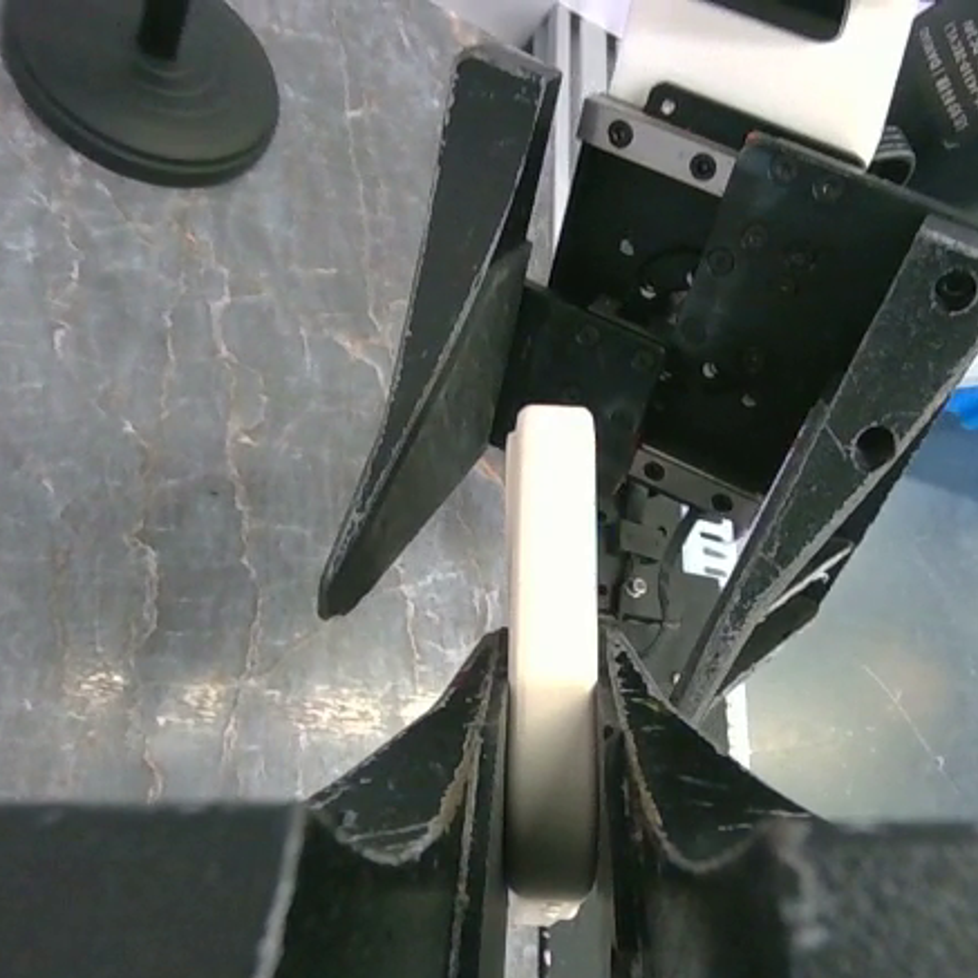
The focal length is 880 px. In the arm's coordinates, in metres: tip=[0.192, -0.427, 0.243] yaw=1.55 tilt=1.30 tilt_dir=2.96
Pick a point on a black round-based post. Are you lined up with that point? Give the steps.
Black round-based post: pixel (157, 88)
Spot straight below the gripper: (251, 782)
Offset right in the picture ≈ -0.083 m
Offset up in the picture ≈ 0.285 m
Picture right, in the arm's axes = (cos(yaw), sin(yaw)) = (cos(1.55), sin(1.55)) = (0.021, 1.000)
Picture up, in the arm's axes = (-sin(yaw), cos(yaw)) = (-1.000, 0.021)
Move = offset right × picture right + offset up × picture up = -0.083 × (0.021, 1.000) + 0.285 × (-1.000, 0.021) = (-0.287, -0.077) m
Target = tip + move = (0.192, -0.427) + (-0.287, -0.077) = (-0.095, -0.504) m
Distance to move = √((-0.287)² + (-0.077)²) = 0.297 m
Lined up (within 0.02 m)? 0.297 ≥ 0.02, so no
